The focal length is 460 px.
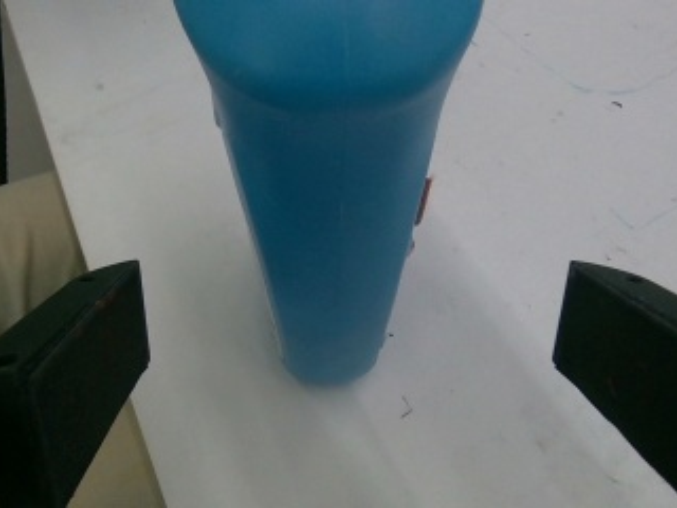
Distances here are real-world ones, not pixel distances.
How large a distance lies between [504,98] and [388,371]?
0.621 feet

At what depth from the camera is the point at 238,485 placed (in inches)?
6.98

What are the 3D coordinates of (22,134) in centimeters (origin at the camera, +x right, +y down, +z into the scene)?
(-75.5, -28.6, 103.7)

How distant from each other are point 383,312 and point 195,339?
0.103 metres

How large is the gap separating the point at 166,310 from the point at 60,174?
116mm

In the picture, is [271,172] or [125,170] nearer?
[271,172]

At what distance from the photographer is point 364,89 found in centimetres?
6.4

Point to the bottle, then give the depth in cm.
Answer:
[333,180], 8.1 cm

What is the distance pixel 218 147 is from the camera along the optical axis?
0.267 metres

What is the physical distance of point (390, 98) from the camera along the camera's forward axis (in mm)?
66

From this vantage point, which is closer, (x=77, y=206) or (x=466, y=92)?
(x=77, y=206)

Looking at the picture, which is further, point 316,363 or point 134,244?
point 134,244

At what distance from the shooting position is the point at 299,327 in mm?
139

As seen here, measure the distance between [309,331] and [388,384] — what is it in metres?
0.074

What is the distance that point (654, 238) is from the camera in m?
0.241

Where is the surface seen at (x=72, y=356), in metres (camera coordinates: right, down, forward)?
(-0.039, 0.015, 0.065)

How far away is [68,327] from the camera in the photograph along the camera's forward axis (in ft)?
0.218

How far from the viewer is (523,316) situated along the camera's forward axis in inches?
8.58
